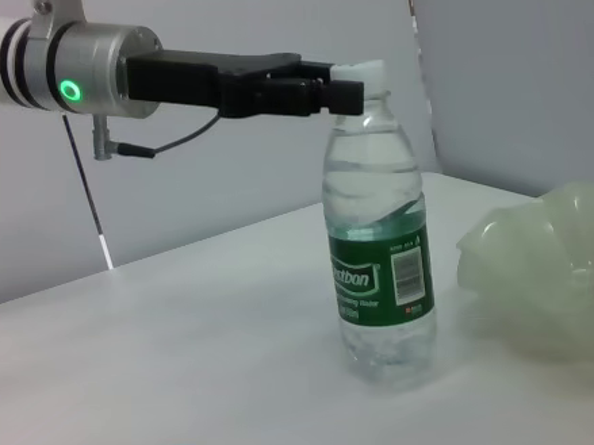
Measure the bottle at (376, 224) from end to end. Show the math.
Physical size ≈ 19.2 cm
Edges: (356, 66), (396, 381)
Apparent size = √((396 − 356)² + (381 − 66)²) = 318 px
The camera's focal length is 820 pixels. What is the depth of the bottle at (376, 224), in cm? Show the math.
Depth = focal length × physical size / apparent size = 820 × 19.2 / 318 = 49.5 cm
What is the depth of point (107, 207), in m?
0.870
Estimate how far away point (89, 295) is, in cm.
78.6
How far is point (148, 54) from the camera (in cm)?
48.1
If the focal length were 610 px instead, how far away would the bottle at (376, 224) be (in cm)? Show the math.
Depth = focal length × physical size / apparent size = 610 × 19.2 / 318 = 36.8 cm
